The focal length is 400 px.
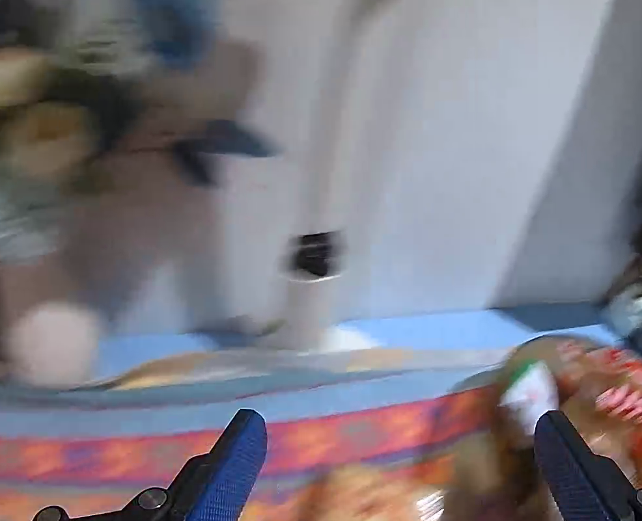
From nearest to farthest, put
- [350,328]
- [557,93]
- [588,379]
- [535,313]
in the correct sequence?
1. [588,379]
2. [557,93]
3. [350,328]
4. [535,313]

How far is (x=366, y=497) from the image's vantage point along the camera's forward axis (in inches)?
8.77

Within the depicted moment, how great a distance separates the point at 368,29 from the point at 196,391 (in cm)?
30.6

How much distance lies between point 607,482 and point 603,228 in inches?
19.89

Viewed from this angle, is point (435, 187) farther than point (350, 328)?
No

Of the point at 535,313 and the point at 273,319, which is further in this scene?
the point at 535,313

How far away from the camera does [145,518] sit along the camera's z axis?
6.5cm

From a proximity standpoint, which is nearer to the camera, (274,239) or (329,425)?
(329,425)

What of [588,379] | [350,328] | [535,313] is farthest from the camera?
[535,313]

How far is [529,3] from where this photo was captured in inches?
10.39

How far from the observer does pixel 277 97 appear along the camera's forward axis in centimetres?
28.7

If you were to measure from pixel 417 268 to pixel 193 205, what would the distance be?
0.238 metres

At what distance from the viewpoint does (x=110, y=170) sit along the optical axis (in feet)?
0.784

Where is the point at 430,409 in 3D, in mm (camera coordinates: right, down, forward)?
(90, 125, 312)

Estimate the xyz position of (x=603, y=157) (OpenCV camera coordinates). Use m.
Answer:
(0.321, -0.134, 0.376)

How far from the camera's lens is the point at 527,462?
0.275 m

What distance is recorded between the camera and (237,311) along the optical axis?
0.397 m

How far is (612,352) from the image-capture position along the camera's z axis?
0.954 ft

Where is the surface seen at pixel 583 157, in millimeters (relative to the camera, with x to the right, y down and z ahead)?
(287, -127, 371)

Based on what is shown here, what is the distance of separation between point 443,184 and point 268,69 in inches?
7.62

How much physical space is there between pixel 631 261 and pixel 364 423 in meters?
0.523

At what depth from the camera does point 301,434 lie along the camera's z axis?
10.97 inches

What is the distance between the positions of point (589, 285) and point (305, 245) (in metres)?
0.474
